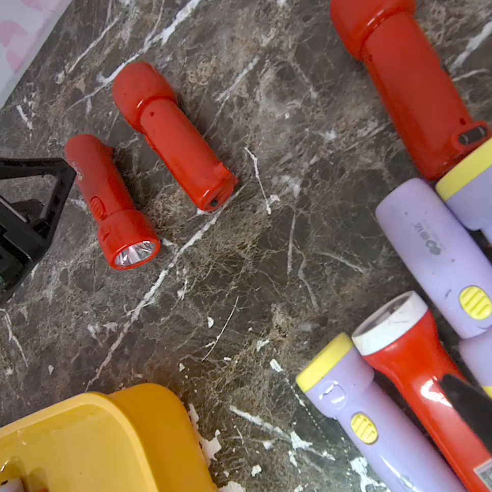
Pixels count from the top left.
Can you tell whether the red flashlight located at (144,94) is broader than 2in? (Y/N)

N

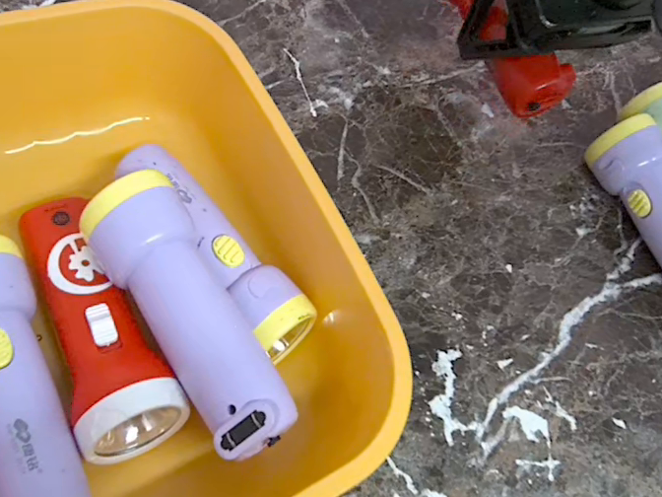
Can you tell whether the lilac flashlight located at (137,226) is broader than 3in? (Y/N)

N

